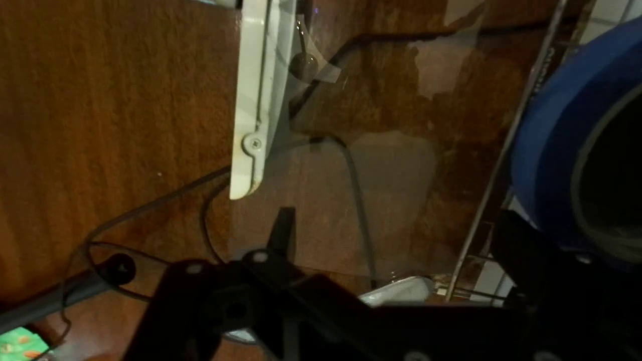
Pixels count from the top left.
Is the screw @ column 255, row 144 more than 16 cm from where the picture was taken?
yes
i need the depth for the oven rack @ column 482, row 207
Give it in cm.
Somewhere near 24.6 cm.
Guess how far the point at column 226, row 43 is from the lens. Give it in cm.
Estimated at 22.5 cm.
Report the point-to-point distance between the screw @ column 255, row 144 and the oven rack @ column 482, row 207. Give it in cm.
Close to 15.6 cm.
